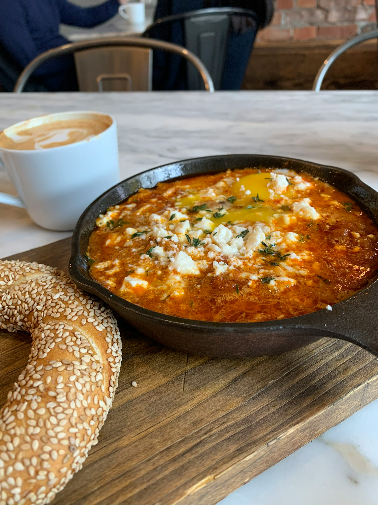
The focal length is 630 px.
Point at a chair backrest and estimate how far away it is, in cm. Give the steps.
Location: (112, 44)
Endpoints: (24, 68), (196, 56)
Apparent size = √((196 - 24)² + (68 - 56)²) = 172 px
True size ≈ 31.4 cm
Depth = focal length · true size / apparent size = 630 · 31.4 / 172 = 115.0 cm
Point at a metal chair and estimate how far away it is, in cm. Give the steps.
Location: (110, 71)
Endpoints: (24, 68), (201, 62)
Apparent size = √((201 - 24)² + (68 - 62)²) = 177 px
True size ≈ 32.7 cm
Depth = focal length · true size / apparent size = 630 · 32.7 / 177 = 116.4 cm
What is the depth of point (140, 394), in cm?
57.9
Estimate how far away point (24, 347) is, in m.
0.621
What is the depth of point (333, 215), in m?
0.663
